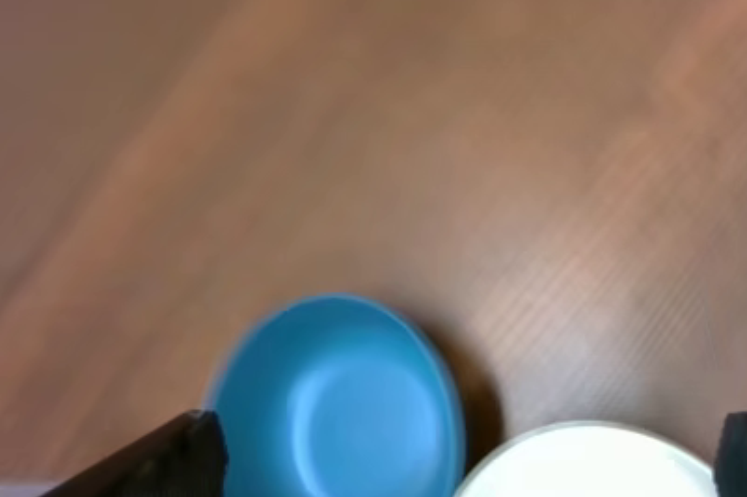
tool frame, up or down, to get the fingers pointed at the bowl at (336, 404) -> down
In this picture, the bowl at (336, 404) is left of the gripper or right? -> left
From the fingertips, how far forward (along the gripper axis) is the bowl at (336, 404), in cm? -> 25.3
